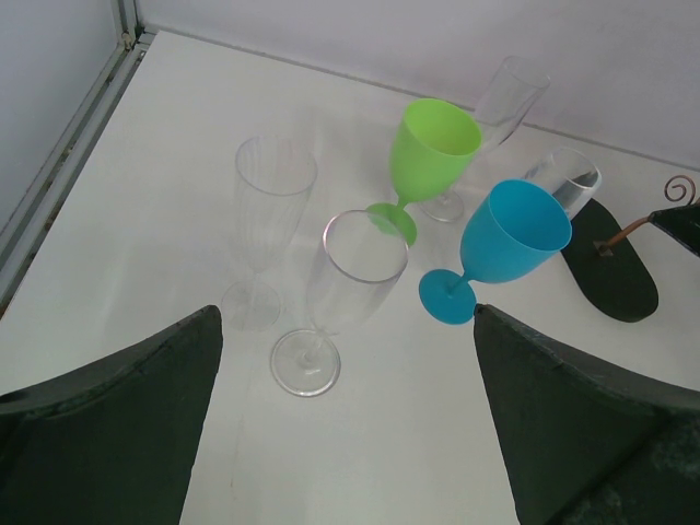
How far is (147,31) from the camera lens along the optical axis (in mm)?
673

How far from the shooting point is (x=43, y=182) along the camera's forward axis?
0.501 m

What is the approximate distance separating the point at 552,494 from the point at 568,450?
0.015 meters

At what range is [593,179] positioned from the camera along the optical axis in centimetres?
42.3

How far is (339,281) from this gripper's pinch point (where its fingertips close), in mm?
100

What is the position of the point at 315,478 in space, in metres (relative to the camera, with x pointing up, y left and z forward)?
(-0.189, 0.033, 0.372)

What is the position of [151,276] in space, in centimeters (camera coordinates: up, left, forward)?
(-1.3, 20.6, 43.2)

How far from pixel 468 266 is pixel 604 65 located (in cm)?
53.6

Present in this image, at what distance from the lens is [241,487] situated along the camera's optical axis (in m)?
0.354

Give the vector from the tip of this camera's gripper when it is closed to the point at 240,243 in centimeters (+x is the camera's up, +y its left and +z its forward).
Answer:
(3.4, 8.6, 18.2)

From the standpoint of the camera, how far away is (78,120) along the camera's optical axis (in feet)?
1.852

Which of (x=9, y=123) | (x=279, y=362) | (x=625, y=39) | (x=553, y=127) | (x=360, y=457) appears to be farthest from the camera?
(x=553, y=127)

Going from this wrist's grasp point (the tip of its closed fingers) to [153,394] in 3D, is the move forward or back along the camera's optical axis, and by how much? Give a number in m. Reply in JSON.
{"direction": "back", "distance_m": 0.051}

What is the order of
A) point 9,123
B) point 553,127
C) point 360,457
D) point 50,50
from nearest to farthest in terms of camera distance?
point 360,457 < point 9,123 < point 50,50 < point 553,127

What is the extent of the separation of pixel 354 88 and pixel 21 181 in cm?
47.9

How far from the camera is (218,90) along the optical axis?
0.609 m

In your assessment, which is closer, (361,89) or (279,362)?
(279,362)

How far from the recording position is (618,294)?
22.66 inches

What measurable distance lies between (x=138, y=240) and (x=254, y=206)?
24.0cm

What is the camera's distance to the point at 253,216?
0.935 ft

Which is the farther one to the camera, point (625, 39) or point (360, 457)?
point (625, 39)

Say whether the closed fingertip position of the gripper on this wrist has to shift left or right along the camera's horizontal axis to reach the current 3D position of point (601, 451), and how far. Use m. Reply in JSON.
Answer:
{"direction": "right", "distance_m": 0.046}

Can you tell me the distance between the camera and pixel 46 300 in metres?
0.393

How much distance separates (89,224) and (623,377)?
49.5 centimetres

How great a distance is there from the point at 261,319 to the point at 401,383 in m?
0.159

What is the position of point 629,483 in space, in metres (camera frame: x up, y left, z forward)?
(-0.035, -0.044, 0.068)
